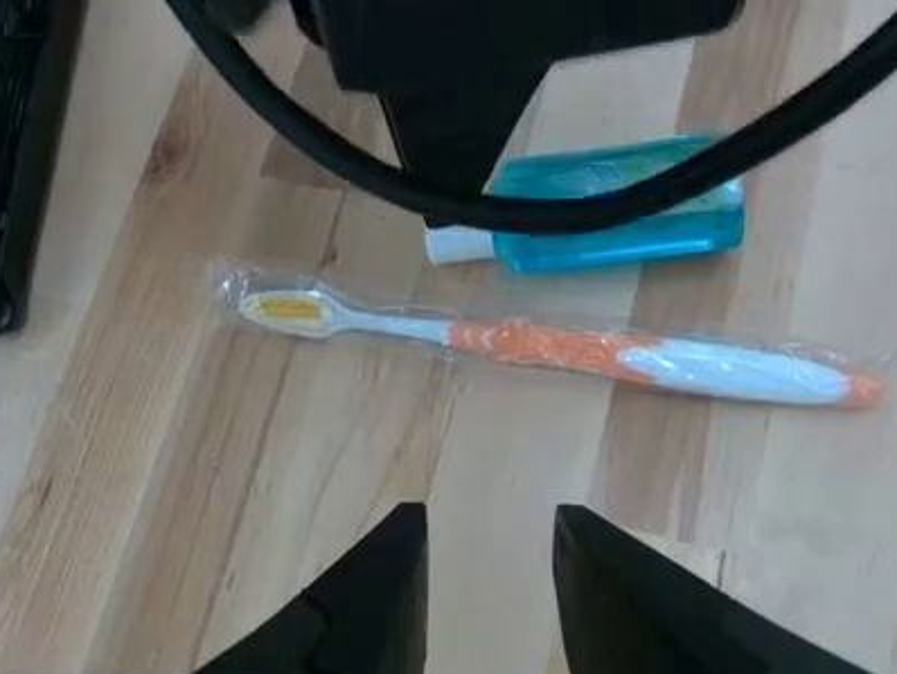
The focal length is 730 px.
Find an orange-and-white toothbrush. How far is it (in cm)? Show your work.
Location: (679, 364)
Endpoints: (239, 308), (880, 391)
Size in pixels = √((880 − 239)² + (391 − 308)²) = 646 px
Real size ≈ 19.2 cm
Distance from the camera = focal length × real size / size in pixels = 730 × 19.2 / 646 = 21.7 cm
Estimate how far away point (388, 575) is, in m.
0.079
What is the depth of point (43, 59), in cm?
25.7
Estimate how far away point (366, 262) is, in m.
0.235
